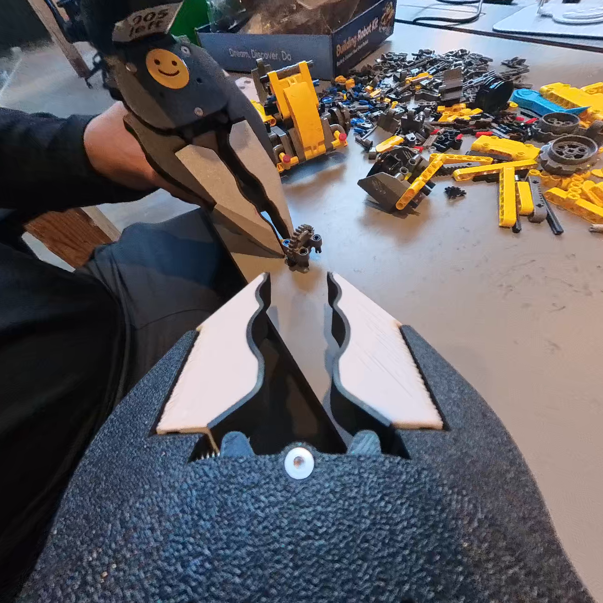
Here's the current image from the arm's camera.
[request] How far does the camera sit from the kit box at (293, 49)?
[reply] Around 418 mm
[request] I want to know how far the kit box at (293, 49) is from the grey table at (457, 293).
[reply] Around 493 mm
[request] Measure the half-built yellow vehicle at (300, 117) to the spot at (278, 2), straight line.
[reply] Around 396 mm
